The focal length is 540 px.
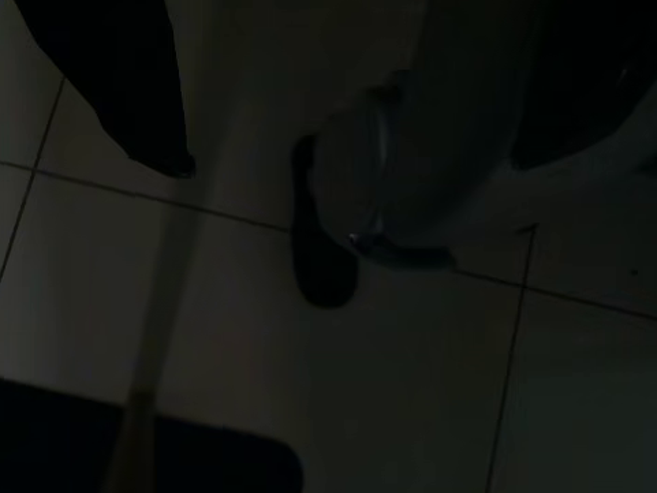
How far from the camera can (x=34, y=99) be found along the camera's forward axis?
61.7cm

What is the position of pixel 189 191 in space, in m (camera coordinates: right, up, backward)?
(-0.161, 0.063, -0.619)

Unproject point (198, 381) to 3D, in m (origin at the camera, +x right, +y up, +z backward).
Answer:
(-0.146, -0.151, -0.605)

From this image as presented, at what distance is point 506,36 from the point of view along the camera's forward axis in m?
0.147

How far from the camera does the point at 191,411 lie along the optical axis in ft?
1.975

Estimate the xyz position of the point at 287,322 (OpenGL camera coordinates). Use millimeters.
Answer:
(-47, -87, -617)

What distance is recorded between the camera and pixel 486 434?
62.8 cm

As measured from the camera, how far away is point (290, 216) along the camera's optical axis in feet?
2.043

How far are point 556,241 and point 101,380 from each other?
547 mm

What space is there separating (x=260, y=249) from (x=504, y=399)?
1.081ft

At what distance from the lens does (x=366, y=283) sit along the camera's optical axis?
24.66 inches

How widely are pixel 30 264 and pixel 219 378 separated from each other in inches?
9.92

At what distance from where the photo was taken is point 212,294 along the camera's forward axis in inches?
24.12

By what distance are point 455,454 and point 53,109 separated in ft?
2.015

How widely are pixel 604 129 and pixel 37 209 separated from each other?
0.644m

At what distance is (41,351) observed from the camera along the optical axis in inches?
23.45

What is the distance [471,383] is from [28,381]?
501 millimetres

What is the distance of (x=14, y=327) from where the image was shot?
59.6 centimetres
